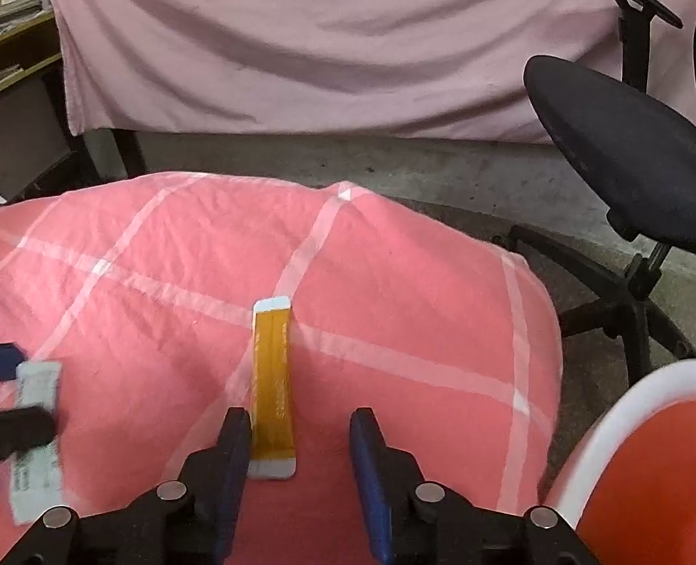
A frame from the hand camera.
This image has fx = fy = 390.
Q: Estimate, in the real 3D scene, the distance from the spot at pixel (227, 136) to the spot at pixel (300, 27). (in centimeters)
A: 44.4
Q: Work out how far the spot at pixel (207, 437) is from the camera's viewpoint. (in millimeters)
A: 113
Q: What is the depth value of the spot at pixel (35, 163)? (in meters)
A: 0.999
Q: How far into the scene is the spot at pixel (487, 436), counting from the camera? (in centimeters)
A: 11.9
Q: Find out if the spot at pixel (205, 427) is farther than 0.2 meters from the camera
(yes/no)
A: No.
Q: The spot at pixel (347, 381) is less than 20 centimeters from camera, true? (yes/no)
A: Yes.
